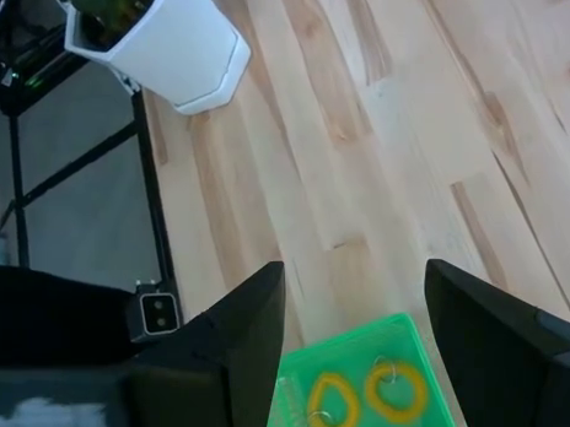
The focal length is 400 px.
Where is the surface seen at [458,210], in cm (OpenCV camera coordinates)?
(15.0, -0.3, 33.1)

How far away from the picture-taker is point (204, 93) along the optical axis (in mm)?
469

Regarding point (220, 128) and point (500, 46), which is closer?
point (500, 46)

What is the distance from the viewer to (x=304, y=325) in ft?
1.267

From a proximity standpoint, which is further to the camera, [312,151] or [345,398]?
[312,151]

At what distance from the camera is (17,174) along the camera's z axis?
90.95 inches

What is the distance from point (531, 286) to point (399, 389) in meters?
0.136

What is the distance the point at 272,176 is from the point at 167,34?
167 mm

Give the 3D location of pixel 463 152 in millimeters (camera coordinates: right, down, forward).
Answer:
(157, -53, 337)

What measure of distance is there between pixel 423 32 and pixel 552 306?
272 mm

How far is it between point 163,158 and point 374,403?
37.6 cm

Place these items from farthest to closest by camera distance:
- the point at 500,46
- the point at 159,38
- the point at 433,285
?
the point at 159,38, the point at 500,46, the point at 433,285

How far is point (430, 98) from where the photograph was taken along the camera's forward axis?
14.20 inches

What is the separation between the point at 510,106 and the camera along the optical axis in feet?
1.060

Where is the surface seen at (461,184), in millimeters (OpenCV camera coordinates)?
(153, -25, 333)

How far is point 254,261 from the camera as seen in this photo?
1.402 feet

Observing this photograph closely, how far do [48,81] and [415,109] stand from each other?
1.993 feet

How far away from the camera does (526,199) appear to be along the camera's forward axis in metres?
0.305

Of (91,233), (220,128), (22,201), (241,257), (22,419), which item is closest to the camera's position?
(22,419)

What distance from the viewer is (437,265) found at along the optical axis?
9.8cm

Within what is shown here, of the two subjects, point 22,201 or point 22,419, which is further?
point 22,201

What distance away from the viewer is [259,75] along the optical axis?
47.0 centimetres

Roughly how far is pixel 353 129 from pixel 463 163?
114mm
